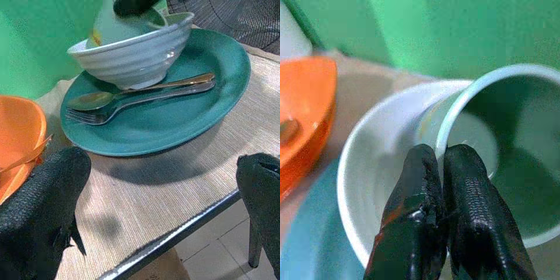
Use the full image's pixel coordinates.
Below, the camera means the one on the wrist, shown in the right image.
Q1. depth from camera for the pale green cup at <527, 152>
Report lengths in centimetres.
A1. 13.5 centimetres from the camera.

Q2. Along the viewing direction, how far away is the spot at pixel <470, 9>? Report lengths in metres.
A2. Estimated at 0.186 metres.

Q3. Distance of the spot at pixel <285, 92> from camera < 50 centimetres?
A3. yep

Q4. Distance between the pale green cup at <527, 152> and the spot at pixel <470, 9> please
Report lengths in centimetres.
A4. About 12.4 centimetres, straight-line.

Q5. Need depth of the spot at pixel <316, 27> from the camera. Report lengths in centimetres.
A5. 35.6 centimetres or so.

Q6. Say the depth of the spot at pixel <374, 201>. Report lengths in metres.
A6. Around 0.148 metres.

